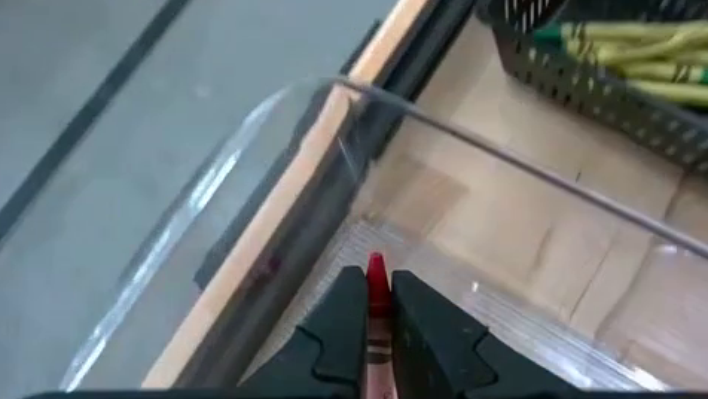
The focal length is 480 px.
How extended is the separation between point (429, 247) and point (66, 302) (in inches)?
50.83

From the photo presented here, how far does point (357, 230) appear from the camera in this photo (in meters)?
0.24

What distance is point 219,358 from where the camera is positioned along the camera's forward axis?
0.22 meters

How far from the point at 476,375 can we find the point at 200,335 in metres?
0.19

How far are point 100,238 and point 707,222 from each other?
1337 mm

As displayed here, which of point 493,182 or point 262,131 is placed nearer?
point 262,131

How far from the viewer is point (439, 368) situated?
0.07 metres

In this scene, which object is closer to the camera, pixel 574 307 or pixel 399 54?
pixel 574 307

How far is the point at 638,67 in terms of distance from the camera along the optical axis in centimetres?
23.2

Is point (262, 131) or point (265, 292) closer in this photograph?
point (262, 131)

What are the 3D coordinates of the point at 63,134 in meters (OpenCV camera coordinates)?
(-0.861, -0.192, 1.389)

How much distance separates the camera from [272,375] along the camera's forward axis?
61mm

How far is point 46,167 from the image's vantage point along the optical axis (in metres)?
1.36

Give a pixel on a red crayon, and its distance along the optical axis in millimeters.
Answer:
(377, 280), 100 millimeters

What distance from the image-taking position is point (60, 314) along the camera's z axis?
3.991 ft

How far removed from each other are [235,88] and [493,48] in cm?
114.2

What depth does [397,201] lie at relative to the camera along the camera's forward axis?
244mm

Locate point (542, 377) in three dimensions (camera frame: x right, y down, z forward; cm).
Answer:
(2.4, 2.3, 6.2)
